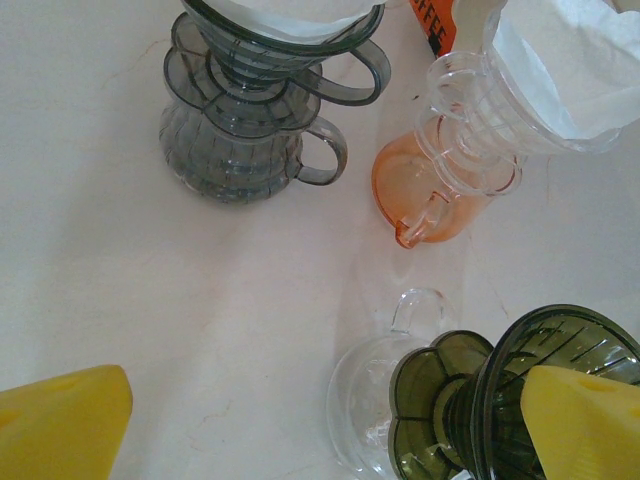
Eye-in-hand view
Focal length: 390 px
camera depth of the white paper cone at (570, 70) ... 22 cm
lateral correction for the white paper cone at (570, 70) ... right
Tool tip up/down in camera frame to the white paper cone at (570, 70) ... up
